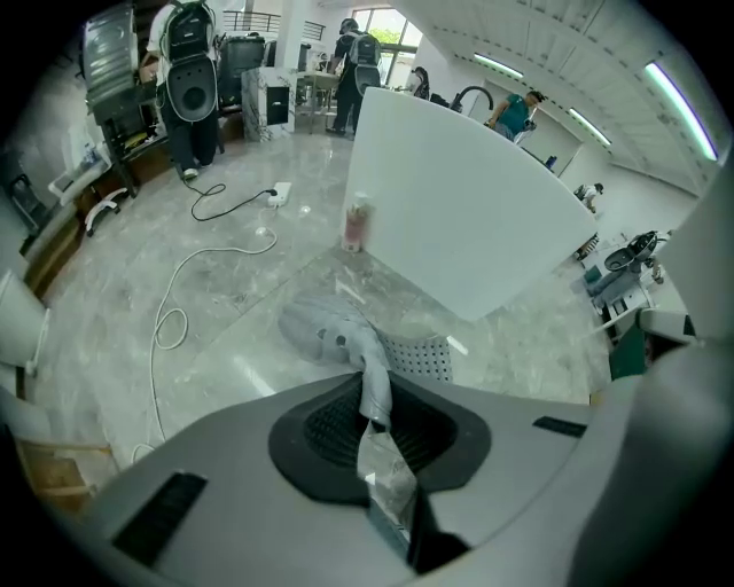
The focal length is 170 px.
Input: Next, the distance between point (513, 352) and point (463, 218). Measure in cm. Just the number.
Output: 64.6
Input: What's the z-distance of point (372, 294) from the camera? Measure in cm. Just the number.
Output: 63.0
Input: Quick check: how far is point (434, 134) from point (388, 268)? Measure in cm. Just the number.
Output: 49.4
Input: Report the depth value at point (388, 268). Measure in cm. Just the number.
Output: 71.3
